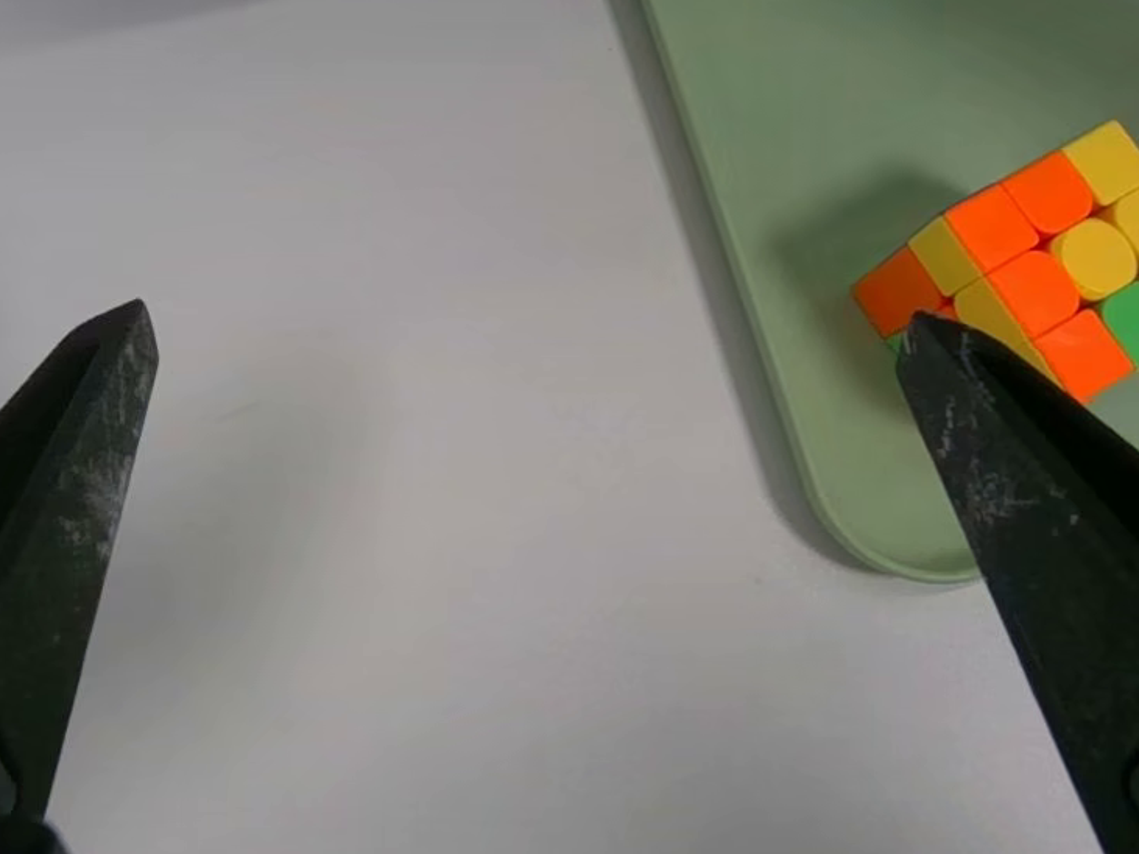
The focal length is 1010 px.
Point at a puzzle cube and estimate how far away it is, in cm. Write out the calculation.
Location: (1066, 262)
Edge pixels: (983, 191), (1110, 386)
Span in the image = sqrt((1110 - 983)^2 + (386 - 191)^2) = 233 px
Real span: about 5.4 cm
Distance = focal length * real span / span in the image = 1010 * 5.4 / 233 = 23.4 cm
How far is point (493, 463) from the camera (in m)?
0.28
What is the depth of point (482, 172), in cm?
30.5
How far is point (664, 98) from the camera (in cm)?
31.2
